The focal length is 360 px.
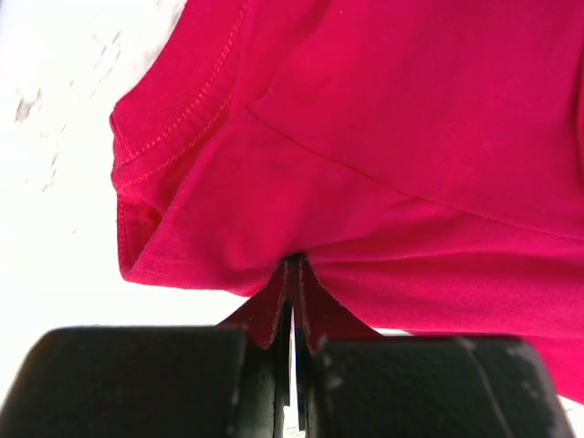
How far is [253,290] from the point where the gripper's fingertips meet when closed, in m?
0.021

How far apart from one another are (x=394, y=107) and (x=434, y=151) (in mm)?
21

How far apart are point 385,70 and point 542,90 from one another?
0.049 m

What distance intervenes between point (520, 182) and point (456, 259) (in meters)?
0.036

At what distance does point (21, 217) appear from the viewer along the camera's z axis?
16.3cm

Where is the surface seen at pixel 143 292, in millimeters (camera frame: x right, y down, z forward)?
(-75, 35, 174)

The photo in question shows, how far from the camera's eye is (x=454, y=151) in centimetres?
12.1

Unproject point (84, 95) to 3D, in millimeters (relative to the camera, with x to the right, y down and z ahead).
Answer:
(-79, -46, 131)

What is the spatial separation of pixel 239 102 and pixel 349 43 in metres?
0.041

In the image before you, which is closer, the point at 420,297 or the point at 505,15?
the point at 505,15

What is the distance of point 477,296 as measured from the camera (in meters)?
0.143

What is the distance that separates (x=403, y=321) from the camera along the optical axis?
0.499ft

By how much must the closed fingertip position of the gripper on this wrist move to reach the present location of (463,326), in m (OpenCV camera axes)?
(0.072, 0.026, 0.001)

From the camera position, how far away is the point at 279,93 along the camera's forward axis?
11.8 cm

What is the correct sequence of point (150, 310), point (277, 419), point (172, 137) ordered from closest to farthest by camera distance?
point (277, 419) → point (172, 137) → point (150, 310)

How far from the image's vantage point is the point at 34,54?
12.6 cm

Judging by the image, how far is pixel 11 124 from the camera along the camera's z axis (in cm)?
14.1

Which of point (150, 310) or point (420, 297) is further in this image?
point (150, 310)

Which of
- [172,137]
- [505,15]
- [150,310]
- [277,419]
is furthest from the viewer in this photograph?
[150,310]

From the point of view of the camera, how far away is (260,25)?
0.359ft

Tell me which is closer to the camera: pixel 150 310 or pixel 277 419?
pixel 277 419

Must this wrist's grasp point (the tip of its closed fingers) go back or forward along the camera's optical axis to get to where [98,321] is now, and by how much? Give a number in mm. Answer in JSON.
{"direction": "forward", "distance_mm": 40}

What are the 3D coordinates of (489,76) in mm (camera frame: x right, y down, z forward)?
(60, -45, 110)

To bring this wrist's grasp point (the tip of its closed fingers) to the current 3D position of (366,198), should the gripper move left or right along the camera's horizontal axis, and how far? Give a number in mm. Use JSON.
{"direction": "right", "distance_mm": 27}

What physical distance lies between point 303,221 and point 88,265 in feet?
0.365

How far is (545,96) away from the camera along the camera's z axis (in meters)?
0.111

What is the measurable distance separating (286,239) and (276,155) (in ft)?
0.107
